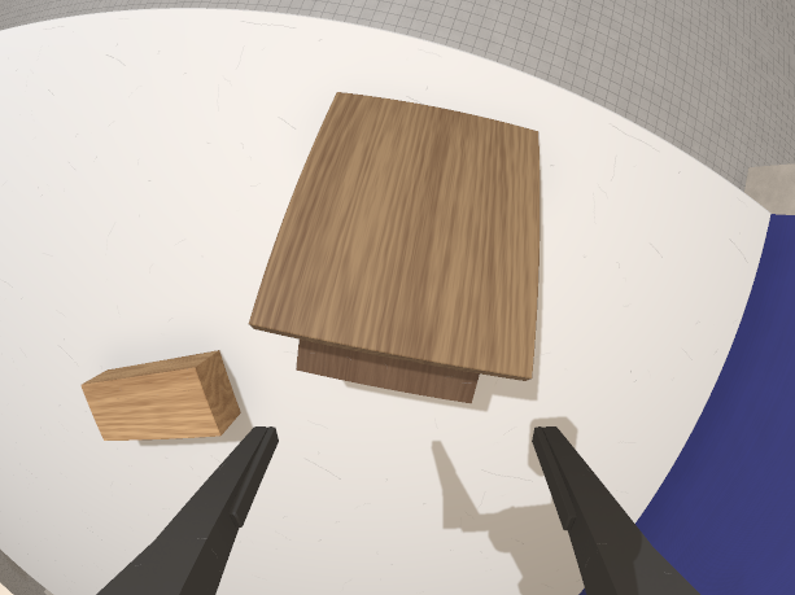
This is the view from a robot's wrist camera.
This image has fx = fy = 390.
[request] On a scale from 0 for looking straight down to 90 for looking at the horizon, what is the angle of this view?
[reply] 12°
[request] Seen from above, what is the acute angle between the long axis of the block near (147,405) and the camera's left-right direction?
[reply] 12°
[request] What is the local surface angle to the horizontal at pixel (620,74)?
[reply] 0°
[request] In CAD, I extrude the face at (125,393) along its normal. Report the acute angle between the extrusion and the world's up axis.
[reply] 0°
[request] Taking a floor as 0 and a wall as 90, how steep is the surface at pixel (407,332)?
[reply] 32°
